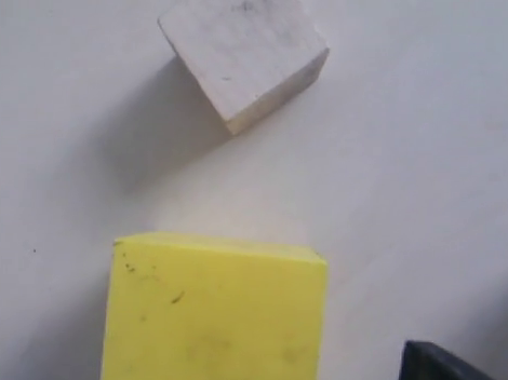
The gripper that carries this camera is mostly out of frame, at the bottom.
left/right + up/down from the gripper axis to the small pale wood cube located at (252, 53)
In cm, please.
Right 1.7cm, up 6.7cm.
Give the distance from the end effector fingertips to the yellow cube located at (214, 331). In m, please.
0.025m.
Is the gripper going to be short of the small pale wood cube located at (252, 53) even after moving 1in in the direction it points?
Yes.
